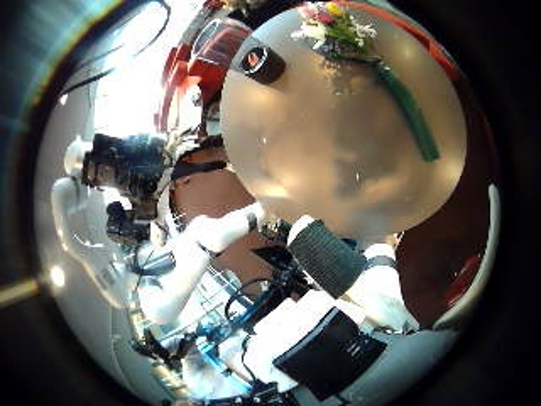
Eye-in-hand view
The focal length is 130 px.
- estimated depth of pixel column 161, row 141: 0.152 m
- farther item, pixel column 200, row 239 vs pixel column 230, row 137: pixel column 230, row 137
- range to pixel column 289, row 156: 0.375 m
